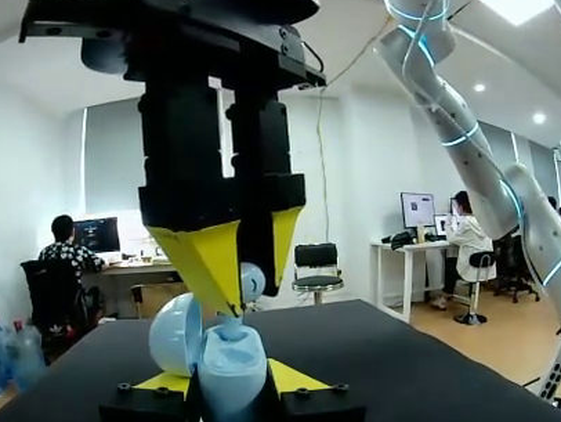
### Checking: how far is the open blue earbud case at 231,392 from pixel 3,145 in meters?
2.77

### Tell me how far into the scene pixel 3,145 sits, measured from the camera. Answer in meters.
1.56

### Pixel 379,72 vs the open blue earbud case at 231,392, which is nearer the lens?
open blue earbud case at 231,392

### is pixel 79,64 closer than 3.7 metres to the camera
Yes.

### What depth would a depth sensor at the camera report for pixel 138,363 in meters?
0.38

